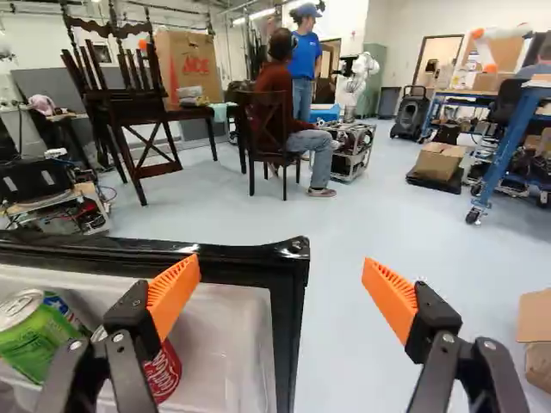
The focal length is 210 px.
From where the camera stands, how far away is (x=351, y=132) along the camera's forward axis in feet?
7.07

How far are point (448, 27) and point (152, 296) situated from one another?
8.44 meters

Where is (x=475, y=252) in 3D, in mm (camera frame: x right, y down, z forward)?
(1286, 252, 1359)

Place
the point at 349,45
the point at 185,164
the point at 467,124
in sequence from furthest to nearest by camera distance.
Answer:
the point at 349,45
the point at 467,124
the point at 185,164

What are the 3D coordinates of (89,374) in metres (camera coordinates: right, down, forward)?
(-0.096, 0.079, 0.097)

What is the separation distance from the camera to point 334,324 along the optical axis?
0.93 m

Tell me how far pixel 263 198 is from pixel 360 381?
1.55m

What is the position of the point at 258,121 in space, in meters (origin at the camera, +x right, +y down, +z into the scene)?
(-0.203, -0.748, 1.643)

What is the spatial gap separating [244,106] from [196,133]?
2.37 metres

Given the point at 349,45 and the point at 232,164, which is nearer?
the point at 232,164

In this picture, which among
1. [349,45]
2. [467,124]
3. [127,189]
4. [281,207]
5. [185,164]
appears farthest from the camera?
[349,45]

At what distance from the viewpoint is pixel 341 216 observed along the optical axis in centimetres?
173.3

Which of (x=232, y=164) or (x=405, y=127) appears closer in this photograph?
(x=232, y=164)

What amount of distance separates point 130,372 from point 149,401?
0.02 m

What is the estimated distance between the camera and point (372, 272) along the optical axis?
167 millimetres

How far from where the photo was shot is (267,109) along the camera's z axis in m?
1.57

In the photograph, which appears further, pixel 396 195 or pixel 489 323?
pixel 396 195

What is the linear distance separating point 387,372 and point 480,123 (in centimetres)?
457.9

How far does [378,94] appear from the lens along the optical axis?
6842mm

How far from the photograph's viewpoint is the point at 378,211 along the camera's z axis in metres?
1.81

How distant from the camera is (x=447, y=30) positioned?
5.26 meters

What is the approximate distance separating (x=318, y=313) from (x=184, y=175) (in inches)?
89.21

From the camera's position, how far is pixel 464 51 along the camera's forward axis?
16.875 ft
